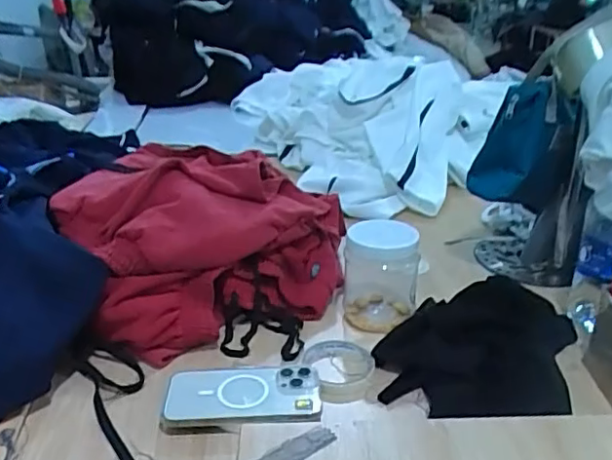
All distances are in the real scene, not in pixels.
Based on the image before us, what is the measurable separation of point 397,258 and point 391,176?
426mm

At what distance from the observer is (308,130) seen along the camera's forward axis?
1.305 m

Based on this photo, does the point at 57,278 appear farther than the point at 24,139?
No

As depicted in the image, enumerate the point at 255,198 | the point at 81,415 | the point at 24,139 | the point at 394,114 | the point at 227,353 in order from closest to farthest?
the point at 81,415
the point at 227,353
the point at 255,198
the point at 24,139
the point at 394,114

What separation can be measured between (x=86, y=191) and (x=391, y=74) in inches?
28.02

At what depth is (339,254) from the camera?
94.1cm

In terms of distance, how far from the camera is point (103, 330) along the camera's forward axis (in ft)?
2.302

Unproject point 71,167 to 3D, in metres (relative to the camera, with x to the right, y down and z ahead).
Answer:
(-0.383, -0.103, 0.961)

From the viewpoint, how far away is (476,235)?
102.2 cm

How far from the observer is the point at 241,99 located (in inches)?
70.43

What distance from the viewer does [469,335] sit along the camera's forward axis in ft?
2.269

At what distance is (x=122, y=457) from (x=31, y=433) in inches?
4.30

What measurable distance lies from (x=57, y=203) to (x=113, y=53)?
4.357 feet

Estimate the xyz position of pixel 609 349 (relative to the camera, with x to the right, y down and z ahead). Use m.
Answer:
(0.330, 0.130, 0.640)

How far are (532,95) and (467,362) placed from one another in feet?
1.215

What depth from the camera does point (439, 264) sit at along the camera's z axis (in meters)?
0.954

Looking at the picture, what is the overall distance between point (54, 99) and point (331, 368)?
138.0cm

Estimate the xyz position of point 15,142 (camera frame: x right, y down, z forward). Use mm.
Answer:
(-484, -145, 979)

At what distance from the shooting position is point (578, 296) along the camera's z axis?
2.546 ft

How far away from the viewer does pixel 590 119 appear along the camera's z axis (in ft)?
2.420

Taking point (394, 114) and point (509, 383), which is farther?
point (394, 114)

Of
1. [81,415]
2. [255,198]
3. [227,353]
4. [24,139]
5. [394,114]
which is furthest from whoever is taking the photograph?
[394,114]

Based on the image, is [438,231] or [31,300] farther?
[438,231]
